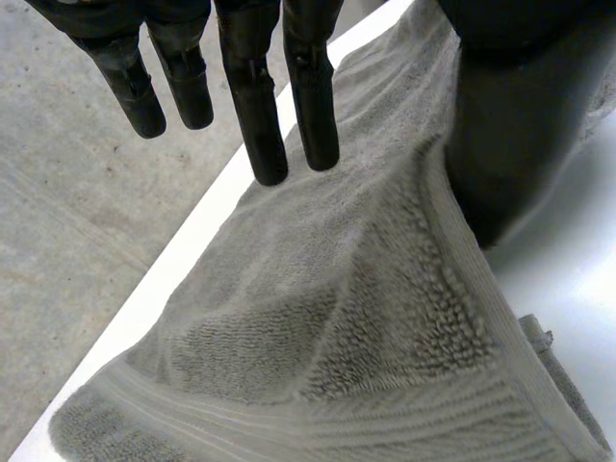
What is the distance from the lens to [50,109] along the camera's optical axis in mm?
590

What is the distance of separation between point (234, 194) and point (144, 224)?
19.0 centimetres

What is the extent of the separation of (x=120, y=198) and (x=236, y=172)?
20.0 centimetres

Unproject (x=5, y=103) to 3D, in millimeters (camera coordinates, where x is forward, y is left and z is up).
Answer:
(552, 448, 193)

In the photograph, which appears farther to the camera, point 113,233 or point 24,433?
point 113,233

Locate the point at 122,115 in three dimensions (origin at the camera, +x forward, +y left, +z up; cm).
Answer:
(66.2, 32.9, 21.0)

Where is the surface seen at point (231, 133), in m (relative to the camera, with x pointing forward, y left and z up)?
(0.807, 0.166, 0.216)

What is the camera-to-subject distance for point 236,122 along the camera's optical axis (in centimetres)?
81.9

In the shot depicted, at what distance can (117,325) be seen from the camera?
0.554 meters

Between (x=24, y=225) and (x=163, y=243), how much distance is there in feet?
0.666

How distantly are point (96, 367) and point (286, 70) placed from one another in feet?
2.490

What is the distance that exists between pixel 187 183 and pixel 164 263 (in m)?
0.188

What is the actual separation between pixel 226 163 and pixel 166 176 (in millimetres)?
135

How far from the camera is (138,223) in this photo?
652 millimetres

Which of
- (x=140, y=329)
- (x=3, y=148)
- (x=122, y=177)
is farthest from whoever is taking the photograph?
(x=122, y=177)

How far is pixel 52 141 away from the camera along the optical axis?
58.5cm

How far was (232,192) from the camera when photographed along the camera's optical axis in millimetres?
602

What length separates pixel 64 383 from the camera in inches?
21.53

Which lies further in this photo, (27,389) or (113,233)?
(113,233)

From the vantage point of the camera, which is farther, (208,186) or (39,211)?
(208,186)

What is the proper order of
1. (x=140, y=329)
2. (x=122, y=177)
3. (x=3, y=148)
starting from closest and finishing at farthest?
1. (x=140, y=329)
2. (x=3, y=148)
3. (x=122, y=177)

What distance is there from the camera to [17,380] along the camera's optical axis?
0.514 m

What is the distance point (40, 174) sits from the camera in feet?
1.864
